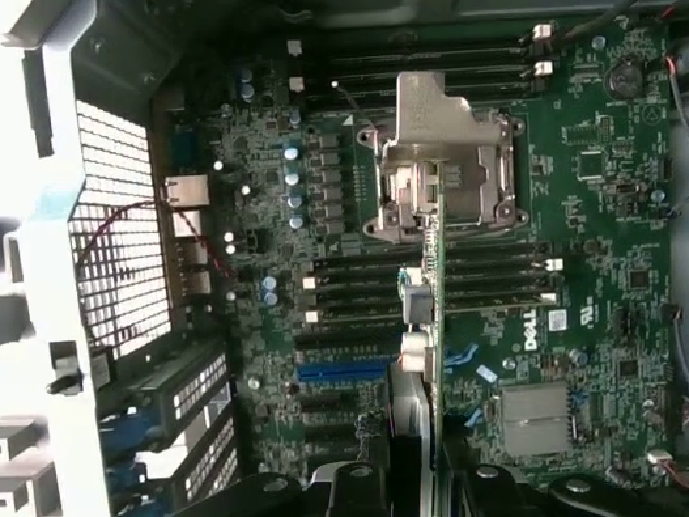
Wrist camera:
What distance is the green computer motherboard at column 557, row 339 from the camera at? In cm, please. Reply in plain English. 33.3 cm from the camera.
